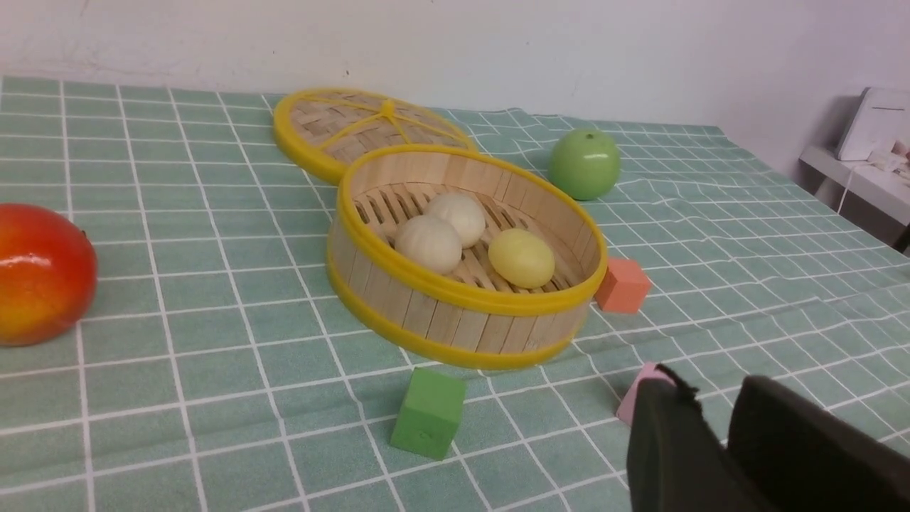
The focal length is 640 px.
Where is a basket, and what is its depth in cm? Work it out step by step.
Position in the image: (475, 322)
Opposite edges: (334, 218), (591, 298)
Apparent size = sqrt((591 - 334)^2 + (298 - 218)^2) = 269 px
True size: about 19.5 cm
Depth = focal length * true size / apparent size = 640 * 19.5 / 269 = 46.4 cm
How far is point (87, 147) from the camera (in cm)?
53.9
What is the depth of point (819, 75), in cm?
117.9
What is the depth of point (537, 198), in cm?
59.5
